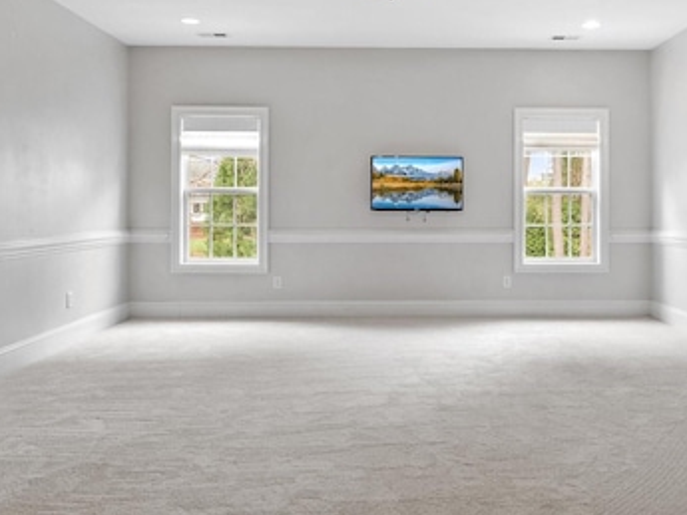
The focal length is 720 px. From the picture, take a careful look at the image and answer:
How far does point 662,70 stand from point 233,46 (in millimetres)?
4268

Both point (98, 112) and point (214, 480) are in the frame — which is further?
point (98, 112)

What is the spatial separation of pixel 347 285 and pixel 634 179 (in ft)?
10.2

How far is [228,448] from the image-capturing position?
11.2 feet

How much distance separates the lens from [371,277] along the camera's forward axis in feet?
24.0

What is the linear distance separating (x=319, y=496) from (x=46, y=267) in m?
3.76

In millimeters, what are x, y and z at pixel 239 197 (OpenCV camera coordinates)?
(-1037, -623, 7395)

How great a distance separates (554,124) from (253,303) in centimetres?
355

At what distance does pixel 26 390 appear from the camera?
4.58 meters

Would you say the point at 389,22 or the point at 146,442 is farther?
the point at 389,22

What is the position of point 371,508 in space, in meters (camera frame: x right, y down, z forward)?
(0.11, 0.90, 2.69)

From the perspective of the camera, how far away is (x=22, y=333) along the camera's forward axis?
542 centimetres

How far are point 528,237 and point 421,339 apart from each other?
1.96 meters

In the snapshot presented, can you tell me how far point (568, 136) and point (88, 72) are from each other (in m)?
4.62

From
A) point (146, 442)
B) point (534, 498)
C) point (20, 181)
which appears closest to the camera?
point (534, 498)

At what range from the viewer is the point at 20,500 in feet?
9.44

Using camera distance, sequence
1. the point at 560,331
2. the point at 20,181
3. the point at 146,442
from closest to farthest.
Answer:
the point at 146,442
the point at 20,181
the point at 560,331

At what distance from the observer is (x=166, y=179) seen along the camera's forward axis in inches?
289

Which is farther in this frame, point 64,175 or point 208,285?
point 208,285

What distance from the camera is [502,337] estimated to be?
605 centimetres

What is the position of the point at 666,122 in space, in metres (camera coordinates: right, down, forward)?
(3.13, -1.31, 6.62)

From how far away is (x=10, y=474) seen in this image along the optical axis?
3.16m

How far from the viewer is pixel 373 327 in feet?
21.7
